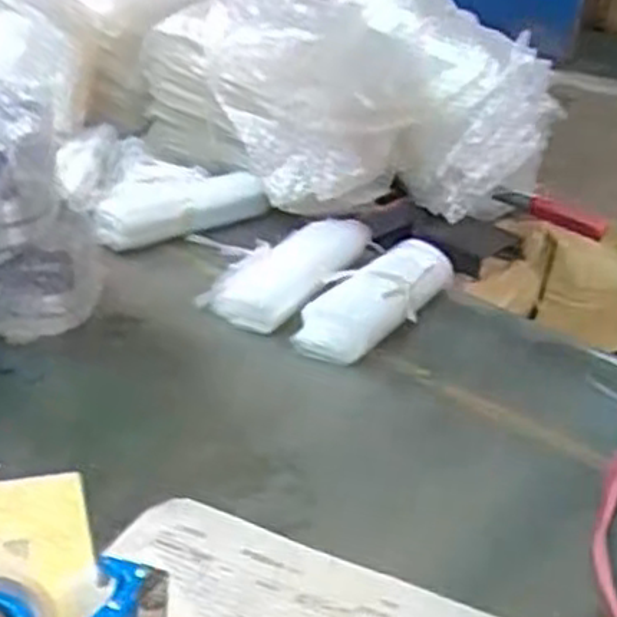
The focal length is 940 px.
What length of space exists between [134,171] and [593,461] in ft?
2.601

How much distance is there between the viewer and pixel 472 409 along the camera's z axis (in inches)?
35.85

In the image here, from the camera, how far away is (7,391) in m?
0.895

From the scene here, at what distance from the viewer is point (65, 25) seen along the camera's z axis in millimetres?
1365

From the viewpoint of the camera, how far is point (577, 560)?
720 mm

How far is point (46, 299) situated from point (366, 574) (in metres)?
0.444

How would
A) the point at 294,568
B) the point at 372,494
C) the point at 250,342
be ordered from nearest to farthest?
the point at 294,568 → the point at 372,494 → the point at 250,342

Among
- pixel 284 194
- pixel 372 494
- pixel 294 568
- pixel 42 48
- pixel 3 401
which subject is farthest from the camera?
pixel 42 48

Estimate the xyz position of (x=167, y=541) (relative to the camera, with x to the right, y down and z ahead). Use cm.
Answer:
(-10.7, 17.7, 72.6)

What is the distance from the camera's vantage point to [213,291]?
1054mm

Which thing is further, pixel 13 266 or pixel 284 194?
pixel 284 194

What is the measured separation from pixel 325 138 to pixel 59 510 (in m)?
0.554

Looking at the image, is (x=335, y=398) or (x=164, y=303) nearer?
(x=335, y=398)

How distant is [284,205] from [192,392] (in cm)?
35.8

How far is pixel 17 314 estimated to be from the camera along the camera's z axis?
3.171ft

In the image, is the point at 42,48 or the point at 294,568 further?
the point at 42,48

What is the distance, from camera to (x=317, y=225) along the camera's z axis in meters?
1.155

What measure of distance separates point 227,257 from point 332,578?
53.2 centimetres

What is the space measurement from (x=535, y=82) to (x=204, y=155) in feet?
1.595

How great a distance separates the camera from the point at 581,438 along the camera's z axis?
0.884m

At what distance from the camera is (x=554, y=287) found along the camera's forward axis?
147.7 cm

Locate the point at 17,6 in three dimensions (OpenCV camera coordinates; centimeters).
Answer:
(-41.5, -43.2, 137.7)

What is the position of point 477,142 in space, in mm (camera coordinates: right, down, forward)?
(244, -240, 1351)
